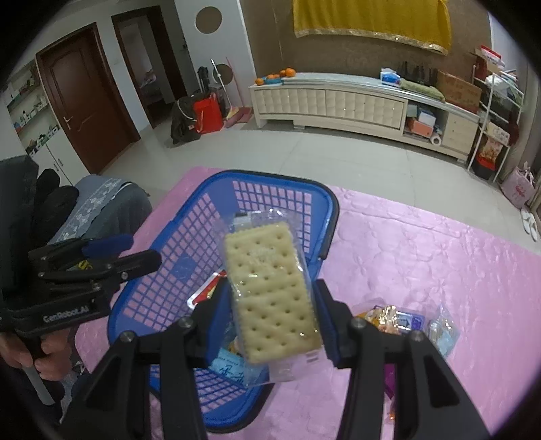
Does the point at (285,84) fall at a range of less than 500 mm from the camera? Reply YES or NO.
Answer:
NO.
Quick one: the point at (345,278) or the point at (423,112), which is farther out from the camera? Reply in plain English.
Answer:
Depth comparison of the point at (423,112) and the point at (345,278): the farther is the point at (423,112).
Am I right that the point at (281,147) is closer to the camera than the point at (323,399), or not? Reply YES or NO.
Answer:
NO.
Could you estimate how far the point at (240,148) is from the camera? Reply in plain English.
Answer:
The distance from the camera to the point at (240,148) is 1412 mm.
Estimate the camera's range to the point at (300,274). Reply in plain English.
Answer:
Seen from the camera, the point at (300,274) lies at a depth of 111 mm.
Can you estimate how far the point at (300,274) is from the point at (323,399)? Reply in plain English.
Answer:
distance from the point at (323,399) to the point at (300,274) is roughly 200 mm
